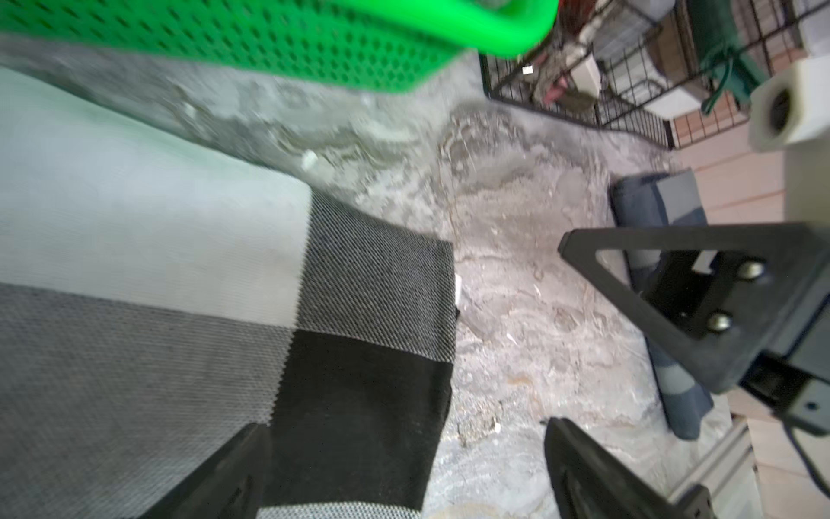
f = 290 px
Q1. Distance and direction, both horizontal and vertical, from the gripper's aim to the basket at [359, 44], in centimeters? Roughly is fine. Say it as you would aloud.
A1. left: two centimetres and up: eleven centimetres

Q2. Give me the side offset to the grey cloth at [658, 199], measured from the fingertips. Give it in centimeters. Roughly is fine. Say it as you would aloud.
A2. right: thirty-one centimetres

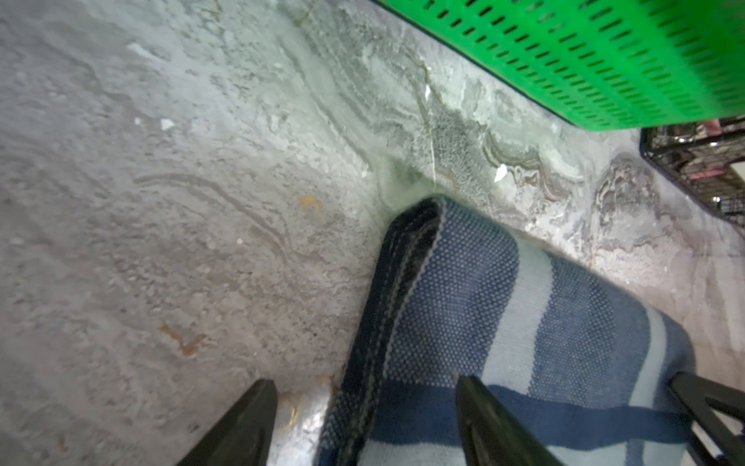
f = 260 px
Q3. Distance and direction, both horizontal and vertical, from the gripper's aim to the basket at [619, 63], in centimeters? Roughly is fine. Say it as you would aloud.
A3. right: ten centimetres and up: ten centimetres

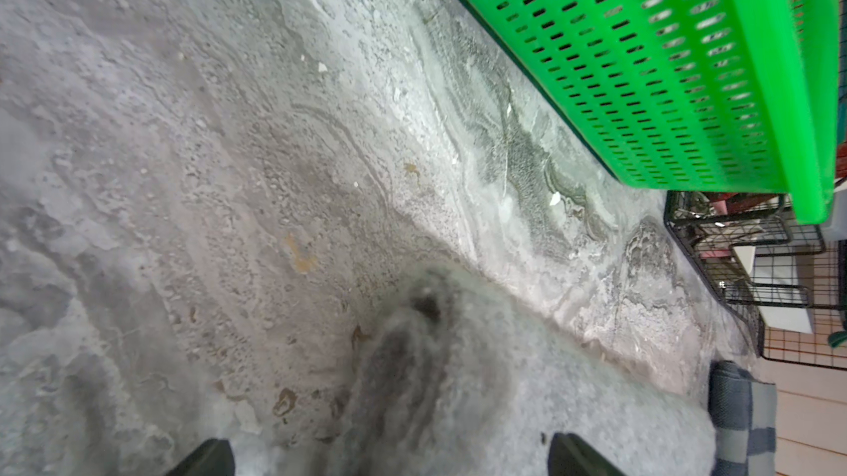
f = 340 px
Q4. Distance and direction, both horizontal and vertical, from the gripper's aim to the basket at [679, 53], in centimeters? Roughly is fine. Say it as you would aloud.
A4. right: eleven centimetres and up: ten centimetres

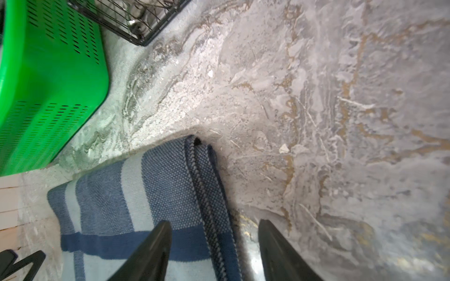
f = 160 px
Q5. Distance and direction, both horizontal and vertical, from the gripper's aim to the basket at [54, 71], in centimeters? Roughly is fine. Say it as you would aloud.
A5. left: eighteen centimetres and up: seven centimetres

